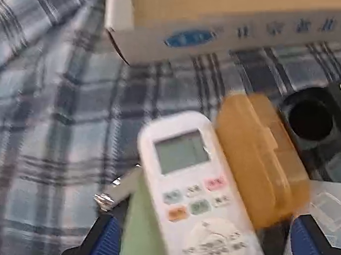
Query: Actual length of the amber case located at (x=261, y=156), please.
Options: 6.2 cm | 10.8 cm
Result: 6.2 cm
Query: Can you see whether the remote located at (x=211, y=241) or the plaid cloth located at (x=6, y=101) is farther from the camera?
Options: the plaid cloth | the remote
Result: the plaid cloth
Query: what's the real distance the amber case located at (x=261, y=156) to the plaid cloth located at (x=6, y=101)
Options: 20.3 cm | 13.1 cm
Result: 20.3 cm
